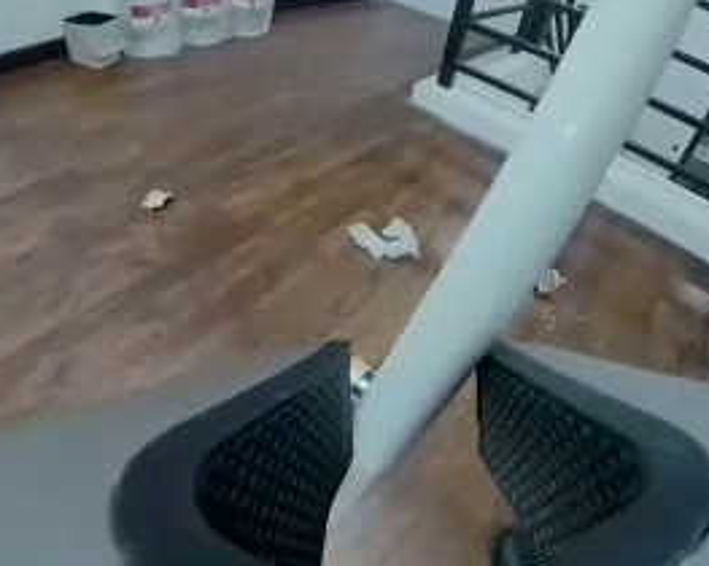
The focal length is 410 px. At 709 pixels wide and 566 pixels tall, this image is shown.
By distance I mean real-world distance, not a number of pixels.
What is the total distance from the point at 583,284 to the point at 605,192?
473 mm

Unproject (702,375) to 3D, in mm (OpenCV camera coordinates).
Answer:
(872, 302, 868)

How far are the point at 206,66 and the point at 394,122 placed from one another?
2.939ft

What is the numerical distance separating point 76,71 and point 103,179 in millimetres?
821

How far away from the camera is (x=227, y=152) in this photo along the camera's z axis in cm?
123.2

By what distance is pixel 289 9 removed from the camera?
2183 millimetres

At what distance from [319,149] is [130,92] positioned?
0.81 meters

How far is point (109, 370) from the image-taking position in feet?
2.56

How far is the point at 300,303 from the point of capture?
0.94 meters

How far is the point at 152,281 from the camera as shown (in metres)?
0.92

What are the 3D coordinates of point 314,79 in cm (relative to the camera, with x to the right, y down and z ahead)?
(-19.5, -87.0, 161.3)

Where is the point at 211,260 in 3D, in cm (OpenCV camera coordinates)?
(-34.3, -4.6, 97.9)

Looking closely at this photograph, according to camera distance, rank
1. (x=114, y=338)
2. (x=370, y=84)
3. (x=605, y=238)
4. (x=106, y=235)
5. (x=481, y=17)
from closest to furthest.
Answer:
(x=114, y=338) → (x=106, y=235) → (x=605, y=238) → (x=481, y=17) → (x=370, y=84)

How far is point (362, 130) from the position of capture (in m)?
1.40

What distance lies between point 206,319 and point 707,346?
1.28 metres

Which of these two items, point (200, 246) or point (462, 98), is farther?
point (462, 98)

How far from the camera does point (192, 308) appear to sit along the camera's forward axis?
89.2 cm

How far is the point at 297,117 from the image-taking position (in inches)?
55.48

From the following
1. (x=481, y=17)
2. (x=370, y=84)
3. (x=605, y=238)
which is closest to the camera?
(x=605, y=238)

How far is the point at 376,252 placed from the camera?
1036 millimetres

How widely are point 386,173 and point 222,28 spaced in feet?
4.15

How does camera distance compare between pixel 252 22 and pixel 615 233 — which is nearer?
pixel 615 233

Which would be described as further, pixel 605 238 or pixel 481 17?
pixel 481 17
